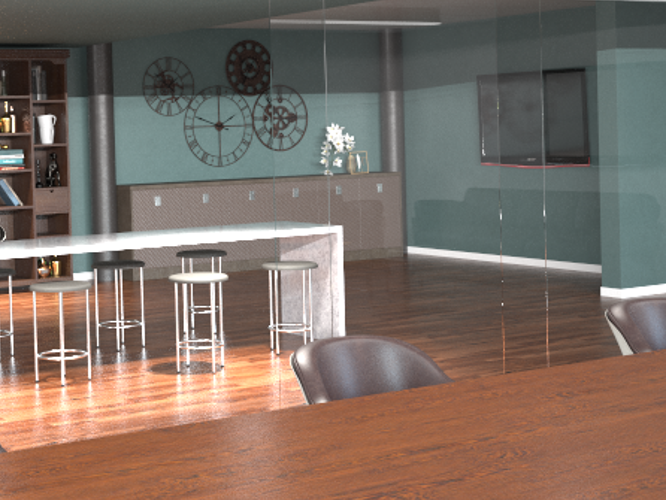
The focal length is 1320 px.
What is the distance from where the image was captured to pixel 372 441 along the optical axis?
2.55m

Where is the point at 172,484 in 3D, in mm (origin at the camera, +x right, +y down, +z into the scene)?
(-271, 394, 2245)

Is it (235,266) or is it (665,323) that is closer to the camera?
(665,323)

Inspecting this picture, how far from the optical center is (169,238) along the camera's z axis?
287 inches

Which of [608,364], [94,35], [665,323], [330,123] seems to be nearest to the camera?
[608,364]

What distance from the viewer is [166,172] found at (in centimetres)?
1191

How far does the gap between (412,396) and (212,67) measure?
9.47 m

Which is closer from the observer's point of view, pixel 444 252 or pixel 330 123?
pixel 330 123

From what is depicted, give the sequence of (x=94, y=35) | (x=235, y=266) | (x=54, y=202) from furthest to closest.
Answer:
1. (x=235, y=266)
2. (x=54, y=202)
3. (x=94, y=35)

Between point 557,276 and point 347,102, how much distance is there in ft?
4.94

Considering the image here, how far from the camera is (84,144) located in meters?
11.4

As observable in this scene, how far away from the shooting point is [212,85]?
39.8 feet

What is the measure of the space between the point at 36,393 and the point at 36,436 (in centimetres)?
95

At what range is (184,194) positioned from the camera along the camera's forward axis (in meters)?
11.6

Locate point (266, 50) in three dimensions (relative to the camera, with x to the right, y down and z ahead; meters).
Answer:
(-0.62, -1.89, 12.44)

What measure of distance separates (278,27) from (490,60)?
3.89 feet

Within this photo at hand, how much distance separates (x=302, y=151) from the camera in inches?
223

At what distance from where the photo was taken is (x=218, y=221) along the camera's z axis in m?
11.8

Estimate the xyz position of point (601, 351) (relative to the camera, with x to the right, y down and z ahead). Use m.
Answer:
(1.31, 0.49, 6.80)

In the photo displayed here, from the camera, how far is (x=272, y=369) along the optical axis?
7.16 metres

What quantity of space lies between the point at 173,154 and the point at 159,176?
0.83ft

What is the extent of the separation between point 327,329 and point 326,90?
1034 mm

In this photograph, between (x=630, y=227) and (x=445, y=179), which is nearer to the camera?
(x=445, y=179)
